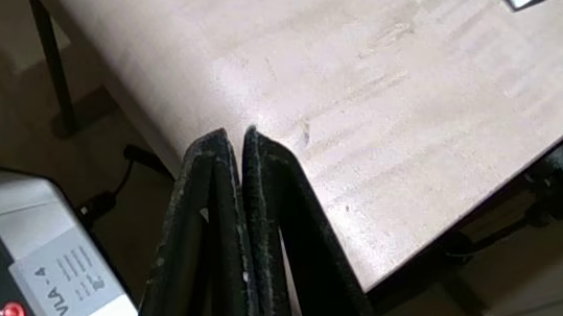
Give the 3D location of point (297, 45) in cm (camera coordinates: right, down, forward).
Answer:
(0.6, -5.3, 32.5)

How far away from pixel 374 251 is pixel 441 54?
0.343 ft

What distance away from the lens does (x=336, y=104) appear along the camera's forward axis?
1.040 ft

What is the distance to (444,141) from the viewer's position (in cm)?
31.9

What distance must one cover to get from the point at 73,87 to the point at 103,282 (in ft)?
1.607

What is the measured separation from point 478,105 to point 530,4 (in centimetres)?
6.6

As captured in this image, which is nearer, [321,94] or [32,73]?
[321,94]

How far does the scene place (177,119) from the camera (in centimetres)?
31.6

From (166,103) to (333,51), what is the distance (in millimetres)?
83

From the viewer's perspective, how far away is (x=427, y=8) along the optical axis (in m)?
0.345

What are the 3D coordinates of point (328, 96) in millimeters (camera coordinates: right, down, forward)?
(20, -28, 318)

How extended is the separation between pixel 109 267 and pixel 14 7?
648 mm

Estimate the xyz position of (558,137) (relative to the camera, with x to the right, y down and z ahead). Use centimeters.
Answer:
(12.5, -0.9, 33.0)

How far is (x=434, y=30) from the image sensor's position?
34.0 cm

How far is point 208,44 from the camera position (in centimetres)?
31.8

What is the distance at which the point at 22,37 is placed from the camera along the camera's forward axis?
117.8 centimetres

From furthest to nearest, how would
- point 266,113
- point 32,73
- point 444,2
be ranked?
point 32,73
point 444,2
point 266,113

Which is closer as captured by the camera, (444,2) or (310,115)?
(310,115)

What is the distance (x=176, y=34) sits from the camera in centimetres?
31.8

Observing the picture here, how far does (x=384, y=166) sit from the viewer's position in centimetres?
31.0

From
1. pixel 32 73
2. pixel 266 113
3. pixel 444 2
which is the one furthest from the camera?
pixel 32 73

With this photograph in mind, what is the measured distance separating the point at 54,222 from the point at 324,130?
0.572 m
